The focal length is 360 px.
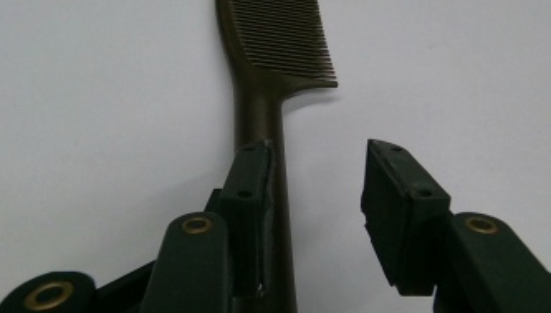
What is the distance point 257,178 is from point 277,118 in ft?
0.208

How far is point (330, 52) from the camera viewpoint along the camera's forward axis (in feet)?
0.577

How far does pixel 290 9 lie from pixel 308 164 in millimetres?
85

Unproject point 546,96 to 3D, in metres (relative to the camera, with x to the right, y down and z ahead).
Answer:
(0.144, -0.032, 0.182)

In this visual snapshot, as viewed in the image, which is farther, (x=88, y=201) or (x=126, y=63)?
(x=126, y=63)

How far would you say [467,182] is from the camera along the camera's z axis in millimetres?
151

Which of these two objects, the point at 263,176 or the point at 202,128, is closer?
the point at 263,176

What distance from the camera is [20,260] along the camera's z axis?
4.55 inches

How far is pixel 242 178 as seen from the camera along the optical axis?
0.085 meters

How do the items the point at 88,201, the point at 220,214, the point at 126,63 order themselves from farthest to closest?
the point at 126,63, the point at 88,201, the point at 220,214

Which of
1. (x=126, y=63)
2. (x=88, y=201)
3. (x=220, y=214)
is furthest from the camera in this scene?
(x=126, y=63)

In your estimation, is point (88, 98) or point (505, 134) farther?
point (505, 134)

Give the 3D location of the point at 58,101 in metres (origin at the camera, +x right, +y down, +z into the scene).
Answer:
(-0.084, -0.021, 0.144)

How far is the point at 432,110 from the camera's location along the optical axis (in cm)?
16.8

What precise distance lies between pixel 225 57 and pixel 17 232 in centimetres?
10.4

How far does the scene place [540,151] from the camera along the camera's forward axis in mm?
165

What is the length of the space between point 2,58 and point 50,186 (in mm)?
62

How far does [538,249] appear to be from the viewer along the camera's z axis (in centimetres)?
14.1

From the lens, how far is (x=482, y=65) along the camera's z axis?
0.186 meters

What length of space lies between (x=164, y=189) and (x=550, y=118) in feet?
0.619

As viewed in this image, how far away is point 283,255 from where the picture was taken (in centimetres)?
10.3

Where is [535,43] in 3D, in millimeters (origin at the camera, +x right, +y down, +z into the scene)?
(151, -65, 200)

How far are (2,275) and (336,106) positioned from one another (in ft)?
0.443
